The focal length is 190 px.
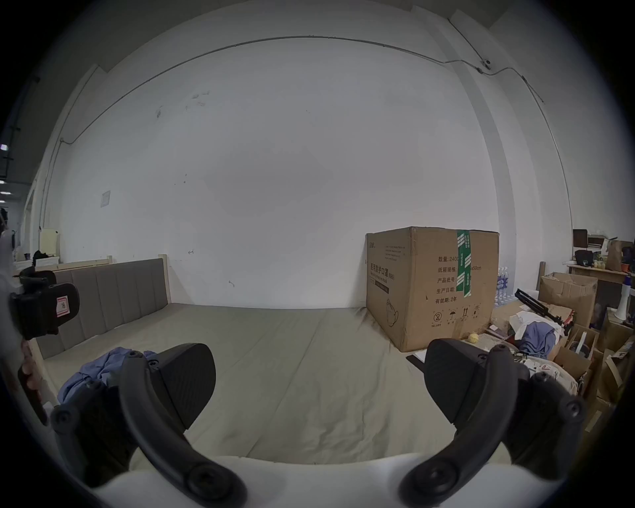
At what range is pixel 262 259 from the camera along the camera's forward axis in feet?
3.991

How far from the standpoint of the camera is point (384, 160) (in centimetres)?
120.8

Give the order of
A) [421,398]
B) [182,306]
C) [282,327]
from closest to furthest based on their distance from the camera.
[421,398] < [282,327] < [182,306]

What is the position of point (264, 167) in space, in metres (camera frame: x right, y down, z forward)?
(-0.363, -0.604, 1.183)

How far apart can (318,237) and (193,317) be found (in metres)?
0.948

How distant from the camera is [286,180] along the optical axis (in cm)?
119.5

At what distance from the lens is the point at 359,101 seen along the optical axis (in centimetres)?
117.5

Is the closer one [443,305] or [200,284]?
[443,305]

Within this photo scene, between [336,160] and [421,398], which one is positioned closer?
[421,398]

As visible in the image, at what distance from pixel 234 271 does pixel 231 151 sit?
87.8cm

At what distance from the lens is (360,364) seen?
0.587 metres

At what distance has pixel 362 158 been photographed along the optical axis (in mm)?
1203

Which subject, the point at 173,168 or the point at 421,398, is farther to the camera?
the point at 173,168

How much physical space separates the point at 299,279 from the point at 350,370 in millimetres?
751

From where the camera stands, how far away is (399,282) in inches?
28.31

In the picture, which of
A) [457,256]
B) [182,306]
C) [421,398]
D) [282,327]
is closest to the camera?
[421,398]

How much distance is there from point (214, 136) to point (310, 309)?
150.2 cm

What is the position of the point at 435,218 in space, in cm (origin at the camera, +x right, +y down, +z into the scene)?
(90.7, -27.5, 124.2)

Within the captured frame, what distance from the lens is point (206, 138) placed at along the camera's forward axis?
3.753ft

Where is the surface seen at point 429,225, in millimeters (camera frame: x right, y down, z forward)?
(846, -218, 1244)

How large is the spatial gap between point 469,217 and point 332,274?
1.296 metres

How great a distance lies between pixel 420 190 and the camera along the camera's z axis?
122.8cm

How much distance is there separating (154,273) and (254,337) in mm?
946
